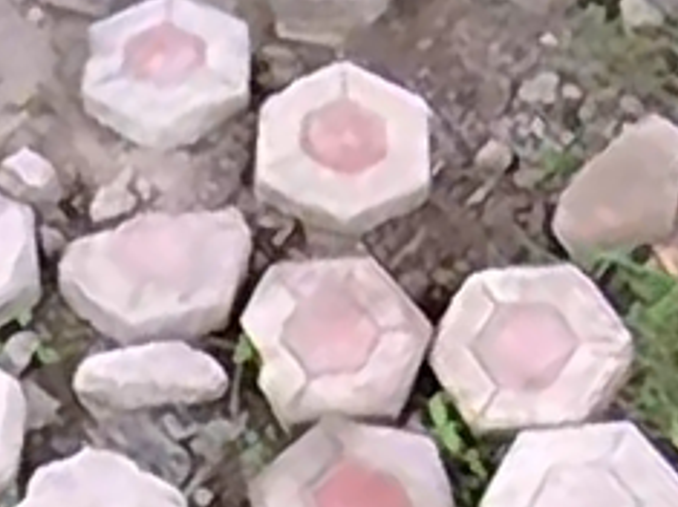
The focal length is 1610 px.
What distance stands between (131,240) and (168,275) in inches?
3.38

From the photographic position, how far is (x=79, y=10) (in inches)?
80.39

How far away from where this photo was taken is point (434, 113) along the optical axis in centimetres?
197.6

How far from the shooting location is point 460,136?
1.964m

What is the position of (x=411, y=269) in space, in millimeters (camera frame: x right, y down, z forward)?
(83, 19, 1870)

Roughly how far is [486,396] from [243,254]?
0.308 metres

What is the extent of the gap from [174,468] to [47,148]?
1.509ft

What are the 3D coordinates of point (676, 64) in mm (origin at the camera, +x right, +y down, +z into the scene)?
(408, -228, 2004)

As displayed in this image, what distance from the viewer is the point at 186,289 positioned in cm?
176.1

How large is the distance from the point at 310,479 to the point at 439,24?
68.1 cm

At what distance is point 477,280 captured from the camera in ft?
5.921

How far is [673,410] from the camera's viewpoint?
1699mm

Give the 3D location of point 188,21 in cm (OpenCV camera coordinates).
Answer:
(-18.4, -28.4, 198.2)

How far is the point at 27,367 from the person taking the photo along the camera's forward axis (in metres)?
1.773

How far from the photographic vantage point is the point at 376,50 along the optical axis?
2069 mm

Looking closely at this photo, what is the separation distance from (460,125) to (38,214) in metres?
0.520

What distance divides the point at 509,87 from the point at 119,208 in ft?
1.638

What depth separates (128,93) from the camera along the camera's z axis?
6.291ft
